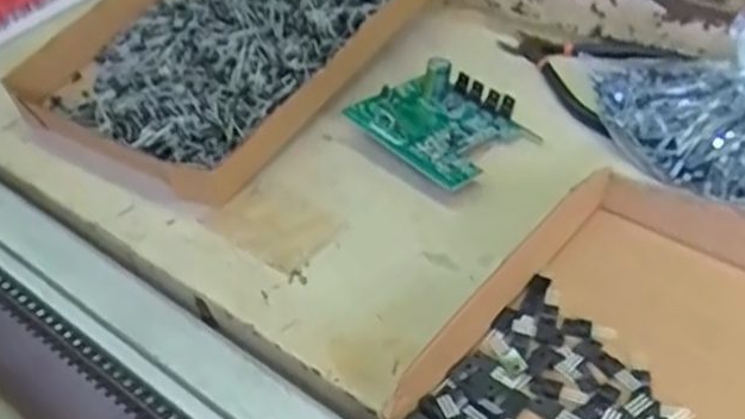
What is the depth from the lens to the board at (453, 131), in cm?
55.2
